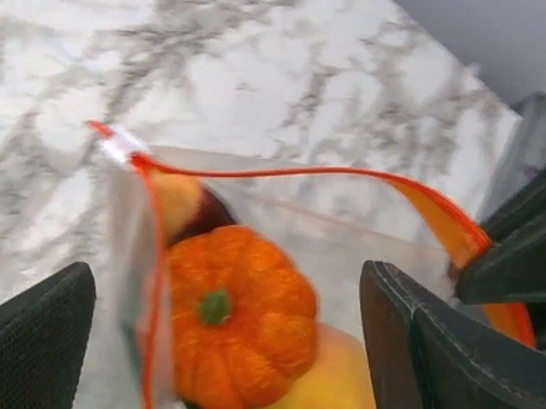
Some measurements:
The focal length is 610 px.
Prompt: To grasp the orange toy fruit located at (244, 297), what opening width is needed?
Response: about 2.4 in

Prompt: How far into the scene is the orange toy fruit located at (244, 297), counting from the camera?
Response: about 9.9 in

